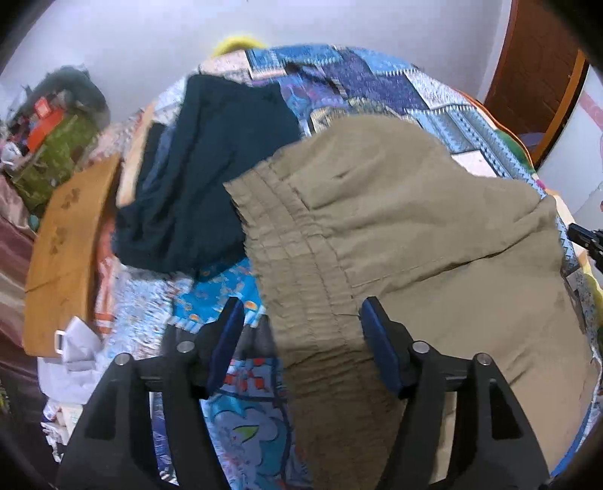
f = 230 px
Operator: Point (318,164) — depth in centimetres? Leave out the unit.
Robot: 21.3
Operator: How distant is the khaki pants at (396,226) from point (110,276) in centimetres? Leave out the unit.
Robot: 45.1
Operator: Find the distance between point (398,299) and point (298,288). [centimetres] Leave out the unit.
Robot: 6.5
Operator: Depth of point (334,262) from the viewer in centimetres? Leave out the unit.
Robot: 15.0
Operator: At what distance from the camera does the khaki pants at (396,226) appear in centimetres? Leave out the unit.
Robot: 15.7
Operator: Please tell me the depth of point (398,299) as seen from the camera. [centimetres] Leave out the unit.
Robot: 13.7
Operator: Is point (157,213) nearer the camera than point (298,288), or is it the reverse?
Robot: point (298,288)
